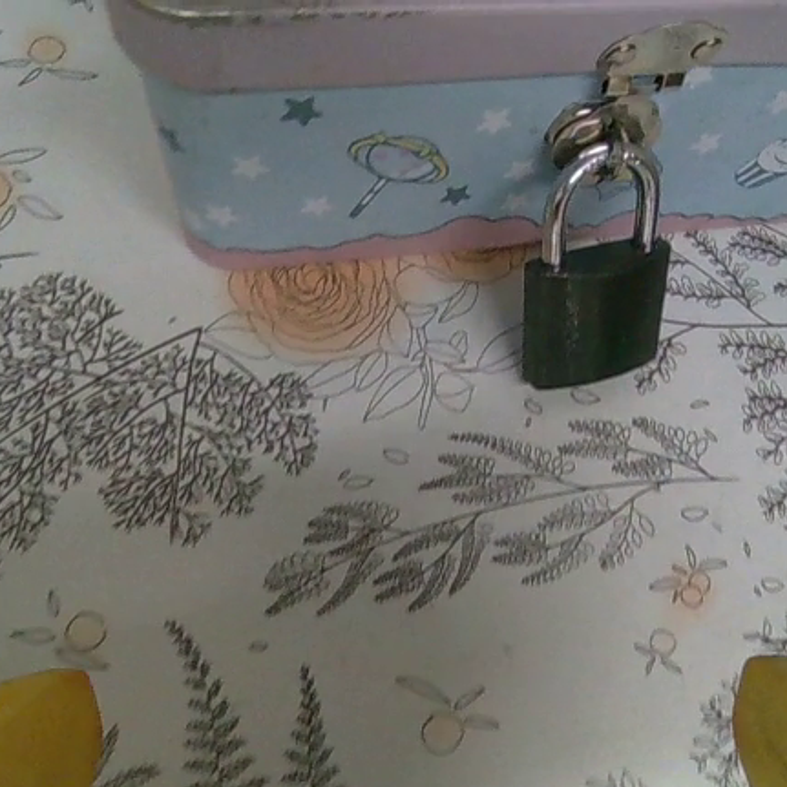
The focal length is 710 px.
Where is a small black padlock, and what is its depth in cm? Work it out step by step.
Location: (592, 302)
Opposite edges: (594, 380), (601, 143)
Apparent size = √((601 − 594)² + (380 − 143)²) = 237 px
True size ≈ 4.9 cm
Distance from the camera = focal length × true size / apparent size = 710 × 4.9 / 237 = 14.7 cm
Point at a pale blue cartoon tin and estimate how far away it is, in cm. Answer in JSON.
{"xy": [336, 128], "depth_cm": 12.3}
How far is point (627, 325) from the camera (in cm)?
15.3
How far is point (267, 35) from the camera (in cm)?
10.0
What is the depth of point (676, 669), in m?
0.154
